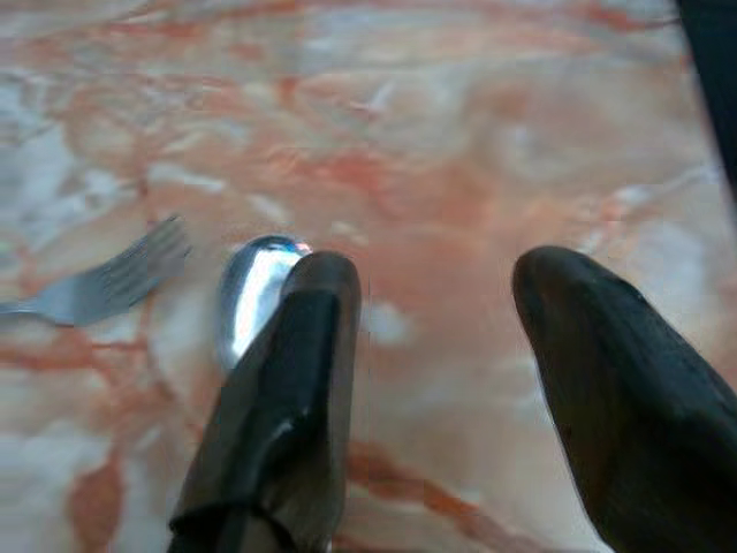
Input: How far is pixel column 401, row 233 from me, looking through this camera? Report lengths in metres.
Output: 0.193 metres.
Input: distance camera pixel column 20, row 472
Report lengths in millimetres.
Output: 128 millimetres.
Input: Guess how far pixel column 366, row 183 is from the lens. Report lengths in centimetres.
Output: 21.3 centimetres.
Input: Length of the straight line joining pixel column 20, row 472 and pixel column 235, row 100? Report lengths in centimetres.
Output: 19.7 centimetres.
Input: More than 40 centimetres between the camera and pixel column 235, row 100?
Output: No.
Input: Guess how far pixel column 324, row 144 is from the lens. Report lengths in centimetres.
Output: 23.1 centimetres.
